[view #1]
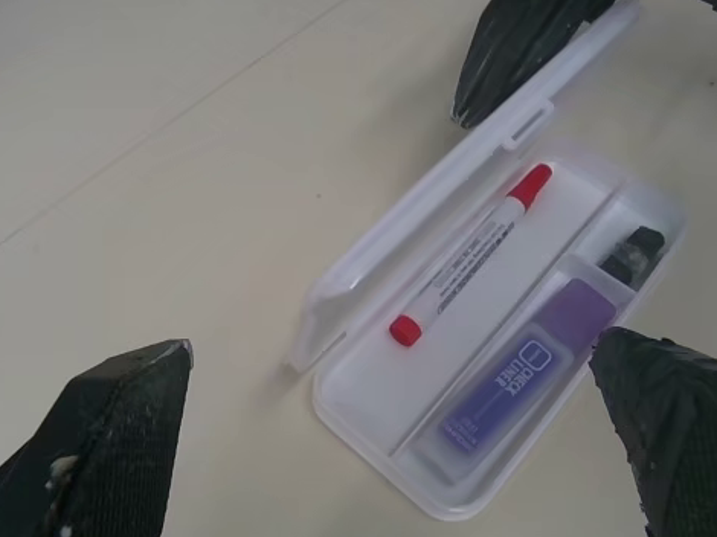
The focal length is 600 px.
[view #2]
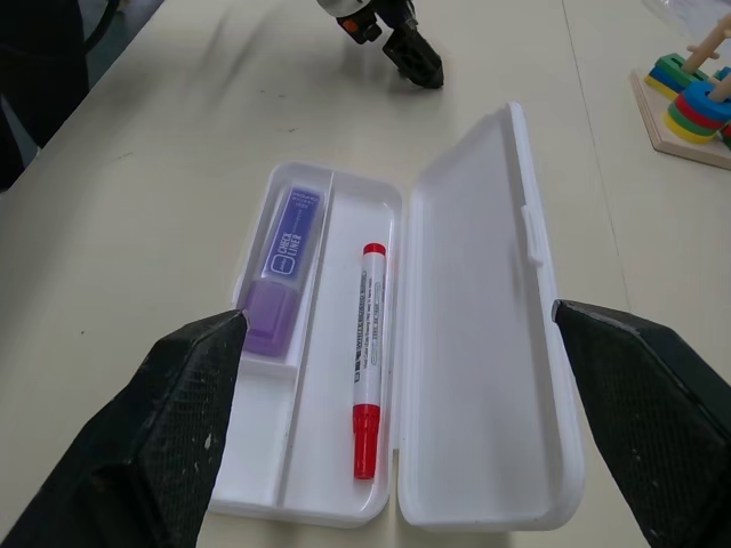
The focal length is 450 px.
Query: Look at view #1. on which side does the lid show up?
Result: Right.
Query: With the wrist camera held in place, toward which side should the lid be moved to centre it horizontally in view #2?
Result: Left.
